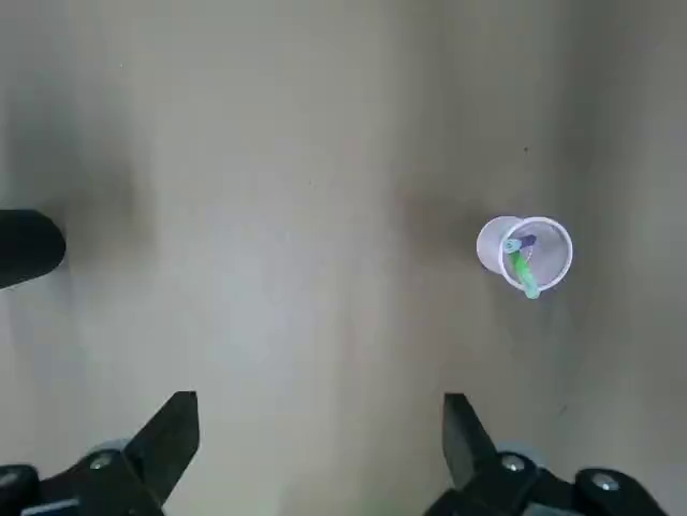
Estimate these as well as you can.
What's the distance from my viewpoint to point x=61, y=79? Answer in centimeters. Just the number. 55
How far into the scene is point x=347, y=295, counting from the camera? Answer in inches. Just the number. 24
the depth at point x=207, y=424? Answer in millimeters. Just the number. 636
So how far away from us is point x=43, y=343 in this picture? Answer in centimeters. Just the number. 61
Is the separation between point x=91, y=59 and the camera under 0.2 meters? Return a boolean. false
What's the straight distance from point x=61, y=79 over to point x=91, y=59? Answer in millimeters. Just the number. 48
